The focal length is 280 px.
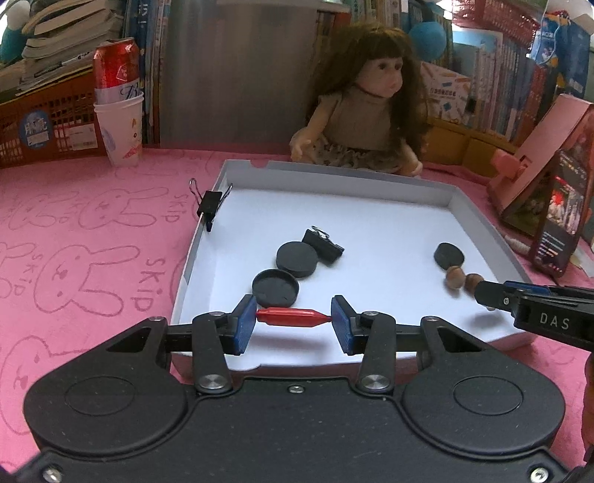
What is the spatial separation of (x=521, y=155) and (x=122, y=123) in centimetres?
61.6

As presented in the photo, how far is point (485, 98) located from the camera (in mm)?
406

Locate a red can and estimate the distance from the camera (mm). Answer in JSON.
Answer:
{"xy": [116, 67], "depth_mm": 247}

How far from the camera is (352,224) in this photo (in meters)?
0.285

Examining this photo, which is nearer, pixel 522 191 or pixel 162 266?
pixel 162 266

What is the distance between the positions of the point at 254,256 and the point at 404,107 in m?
0.293

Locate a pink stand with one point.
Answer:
[534,148]

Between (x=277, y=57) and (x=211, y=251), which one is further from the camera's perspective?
(x=277, y=57)

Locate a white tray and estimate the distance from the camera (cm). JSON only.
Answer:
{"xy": [371, 174], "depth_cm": 31.8}

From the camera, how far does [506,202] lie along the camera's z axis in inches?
12.92

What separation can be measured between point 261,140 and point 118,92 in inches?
9.13

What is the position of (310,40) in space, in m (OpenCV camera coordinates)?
(0.023, -0.292, 0.345)

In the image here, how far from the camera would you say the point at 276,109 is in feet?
1.312

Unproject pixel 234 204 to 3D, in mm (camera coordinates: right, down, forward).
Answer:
(-64, -30, 283)

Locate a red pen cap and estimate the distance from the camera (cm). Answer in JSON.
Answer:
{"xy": [293, 316], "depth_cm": 13.9}

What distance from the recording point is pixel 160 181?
31.1cm

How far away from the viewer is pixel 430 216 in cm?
32.1

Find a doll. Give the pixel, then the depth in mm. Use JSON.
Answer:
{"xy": [365, 107], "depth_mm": 335}

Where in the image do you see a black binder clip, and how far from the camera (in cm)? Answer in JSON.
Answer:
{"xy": [322, 243], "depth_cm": 23.5}

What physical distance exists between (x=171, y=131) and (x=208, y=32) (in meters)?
0.168

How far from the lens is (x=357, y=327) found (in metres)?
0.103

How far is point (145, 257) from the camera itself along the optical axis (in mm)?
212
